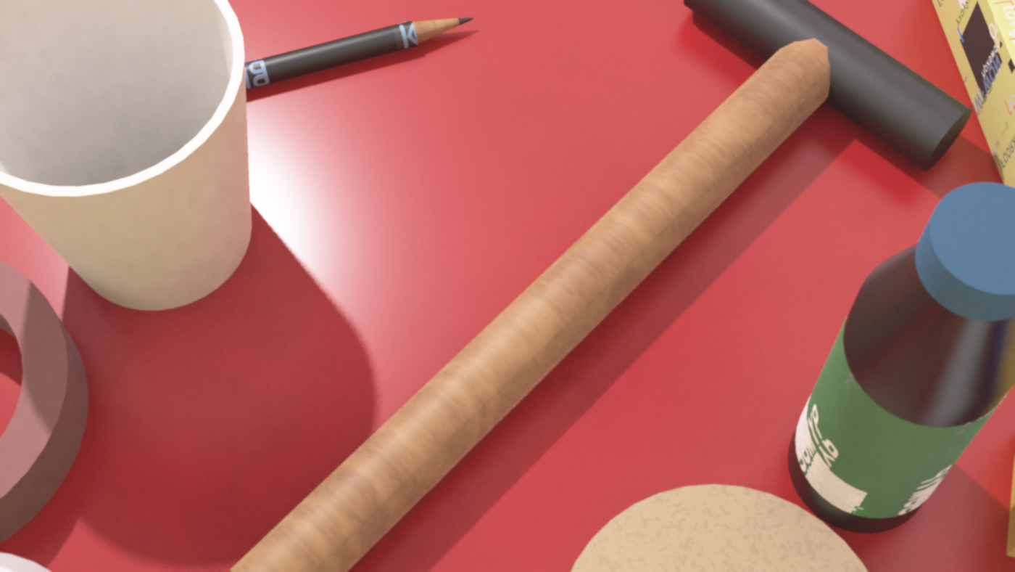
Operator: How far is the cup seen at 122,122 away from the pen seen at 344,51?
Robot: 86 mm
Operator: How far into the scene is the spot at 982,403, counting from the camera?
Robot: 350 mm
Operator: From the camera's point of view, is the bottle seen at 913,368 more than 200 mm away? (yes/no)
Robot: yes
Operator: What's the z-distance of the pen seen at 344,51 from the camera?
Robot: 516 mm
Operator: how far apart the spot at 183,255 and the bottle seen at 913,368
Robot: 227 mm
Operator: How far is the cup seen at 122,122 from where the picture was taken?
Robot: 481 mm
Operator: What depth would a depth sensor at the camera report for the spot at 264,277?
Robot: 480 mm
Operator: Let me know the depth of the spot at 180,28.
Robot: 444 mm
